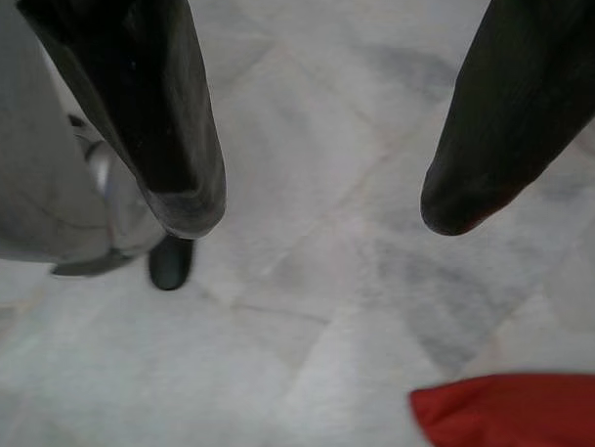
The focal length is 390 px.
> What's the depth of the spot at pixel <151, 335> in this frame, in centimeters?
That's 56.8 centimeters.
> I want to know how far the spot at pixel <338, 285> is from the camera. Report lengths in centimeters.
I'd estimate 59.5 centimeters.
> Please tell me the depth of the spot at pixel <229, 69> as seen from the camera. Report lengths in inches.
It's about 24.9 inches away.
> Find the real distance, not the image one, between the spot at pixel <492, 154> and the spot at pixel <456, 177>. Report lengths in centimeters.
Around 1.2 centimeters.
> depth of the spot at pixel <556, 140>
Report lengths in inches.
Around 2.5 inches.
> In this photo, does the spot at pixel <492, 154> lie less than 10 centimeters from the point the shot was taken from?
yes
